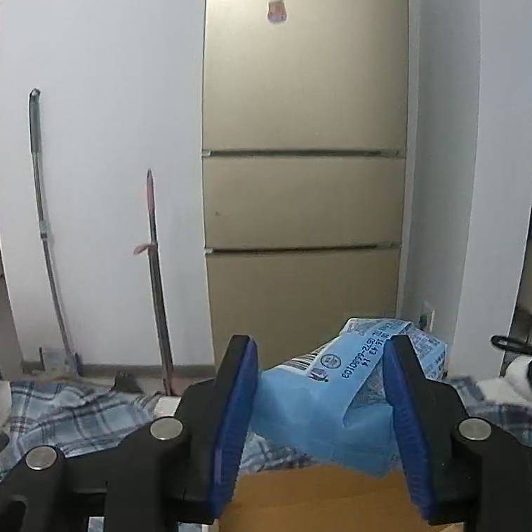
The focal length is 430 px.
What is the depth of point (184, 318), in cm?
161.8
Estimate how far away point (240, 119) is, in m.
1.00
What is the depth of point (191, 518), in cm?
6.1
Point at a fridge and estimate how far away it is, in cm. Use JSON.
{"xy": [306, 57], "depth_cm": 98.9}
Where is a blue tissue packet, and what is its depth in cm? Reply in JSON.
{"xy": [321, 403], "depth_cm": 10.2}
